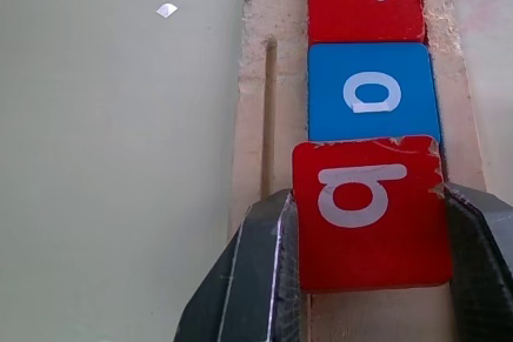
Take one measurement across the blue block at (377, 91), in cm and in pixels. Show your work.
Actual size ≈ 3.2 cm
Opposite edges: (308, 92), (434, 91)
Size in the image = √((434 - 308)² + (92 - 91)²) = 126 px
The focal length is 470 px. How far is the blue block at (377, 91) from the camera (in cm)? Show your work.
Distance = focal length · actual size / size in the image = 470 · 3.2 / 126 = 11.9 cm
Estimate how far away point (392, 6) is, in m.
0.129
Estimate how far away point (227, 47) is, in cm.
13.5
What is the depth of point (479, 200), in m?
0.087
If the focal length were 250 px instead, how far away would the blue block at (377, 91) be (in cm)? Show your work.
Distance = focal length · actual size / size in the image = 250 · 3.2 / 126 = 6.3 cm
